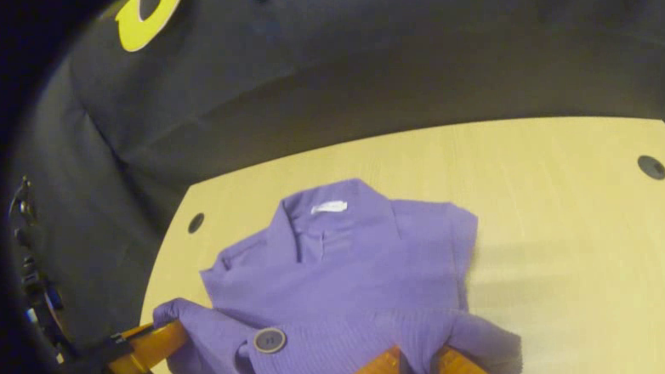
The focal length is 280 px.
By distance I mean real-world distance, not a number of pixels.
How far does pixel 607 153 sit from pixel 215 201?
803mm

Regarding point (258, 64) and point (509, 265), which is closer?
point (509, 265)

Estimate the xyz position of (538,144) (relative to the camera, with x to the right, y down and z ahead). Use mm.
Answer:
(323, -95, 350)

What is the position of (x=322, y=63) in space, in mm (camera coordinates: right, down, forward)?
(-30, -224, 404)

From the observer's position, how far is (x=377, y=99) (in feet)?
1.451

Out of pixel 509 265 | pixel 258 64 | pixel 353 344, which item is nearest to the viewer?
pixel 353 344

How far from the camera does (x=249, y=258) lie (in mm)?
403

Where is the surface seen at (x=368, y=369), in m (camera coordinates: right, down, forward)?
(0.010, 0.095, 0.101)

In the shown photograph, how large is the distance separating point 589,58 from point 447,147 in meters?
0.317

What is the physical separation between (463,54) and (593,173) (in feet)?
0.938

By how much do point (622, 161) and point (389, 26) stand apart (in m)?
0.438

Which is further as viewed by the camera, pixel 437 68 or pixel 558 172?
pixel 437 68

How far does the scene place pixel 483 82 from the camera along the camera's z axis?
14.32 inches

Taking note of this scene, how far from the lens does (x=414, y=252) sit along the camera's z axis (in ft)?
0.955

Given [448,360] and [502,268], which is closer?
[448,360]

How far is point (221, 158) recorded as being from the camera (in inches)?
25.57

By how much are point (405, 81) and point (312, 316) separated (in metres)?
0.397

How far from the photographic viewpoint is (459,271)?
249 millimetres

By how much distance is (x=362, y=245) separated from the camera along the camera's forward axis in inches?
13.14

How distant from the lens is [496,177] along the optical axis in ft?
1.119

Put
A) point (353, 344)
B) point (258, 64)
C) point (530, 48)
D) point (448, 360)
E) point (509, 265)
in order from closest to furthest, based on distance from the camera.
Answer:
point (448, 360) → point (353, 344) → point (509, 265) → point (530, 48) → point (258, 64)

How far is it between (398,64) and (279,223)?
0.329m

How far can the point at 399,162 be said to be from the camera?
0.443 m
